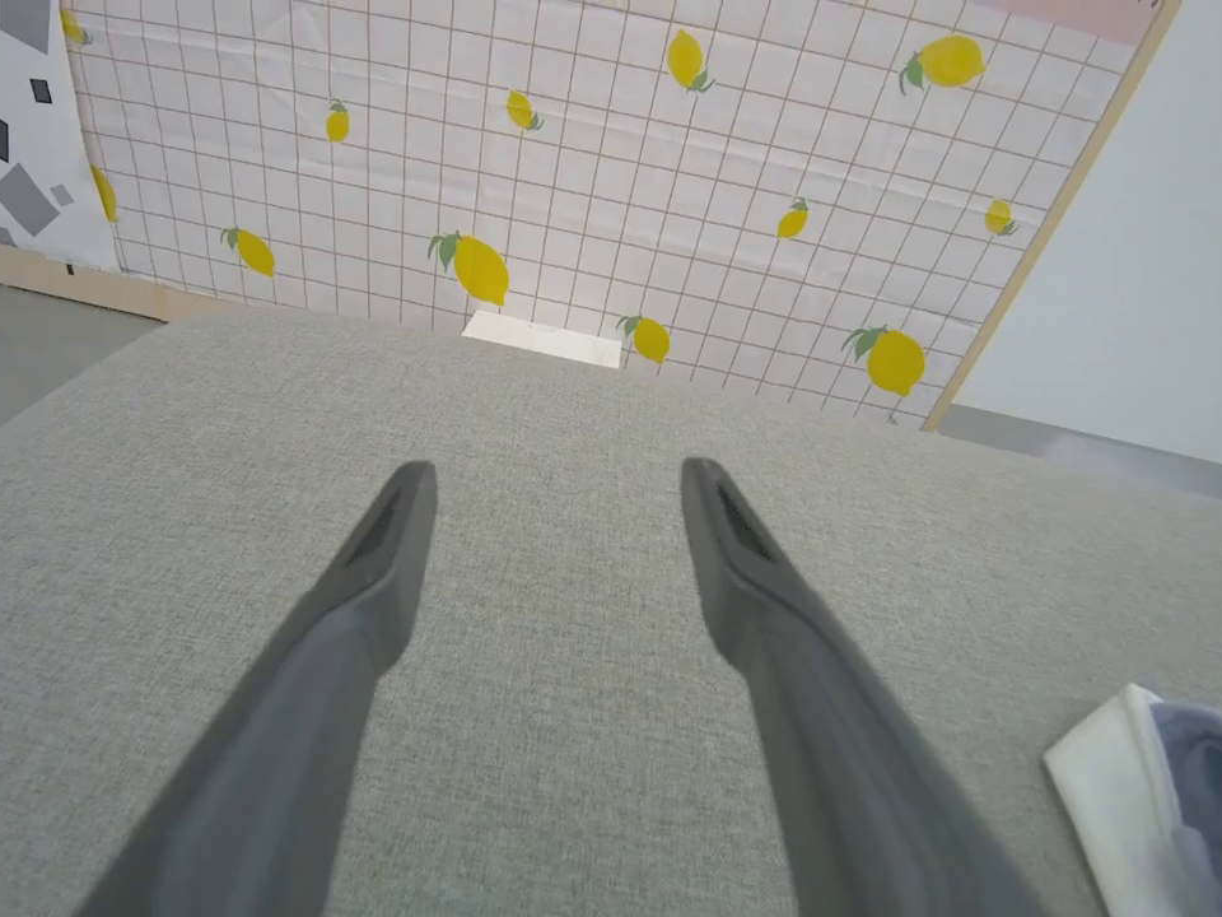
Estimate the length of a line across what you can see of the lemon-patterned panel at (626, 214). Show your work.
Real span ≈ 126.7 cm
Opposite edges: (117, 214), (1048, 214)
Span in pixels = 1048 − 117 = 931 px
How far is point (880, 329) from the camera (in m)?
0.834
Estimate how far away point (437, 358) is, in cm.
37.2
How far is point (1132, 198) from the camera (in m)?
0.842
